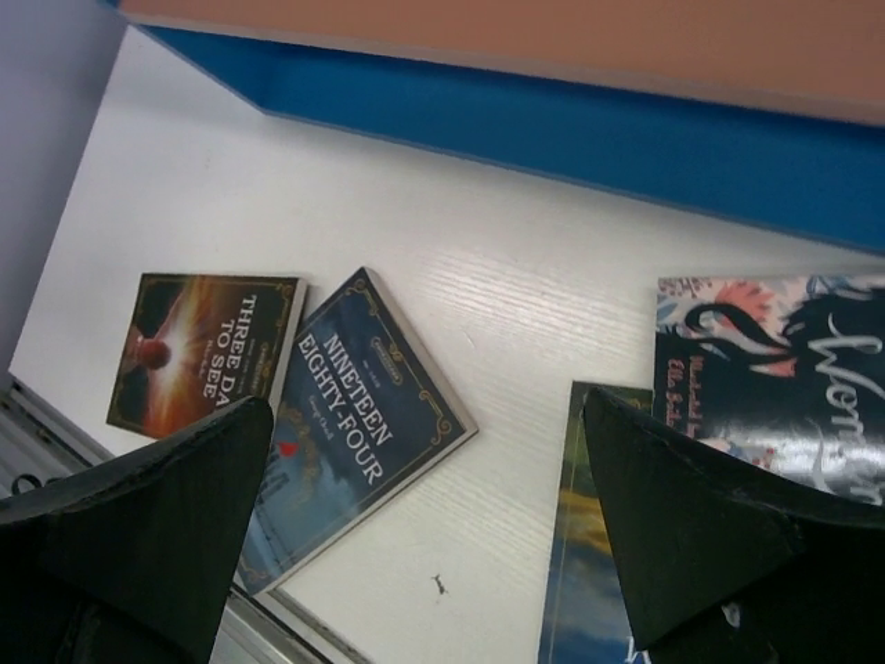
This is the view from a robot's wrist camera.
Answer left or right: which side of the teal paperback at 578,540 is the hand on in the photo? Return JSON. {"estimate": "left"}
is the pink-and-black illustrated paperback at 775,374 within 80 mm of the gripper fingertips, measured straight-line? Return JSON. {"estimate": false}
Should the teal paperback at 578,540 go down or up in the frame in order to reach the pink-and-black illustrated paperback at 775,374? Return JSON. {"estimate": "up"}
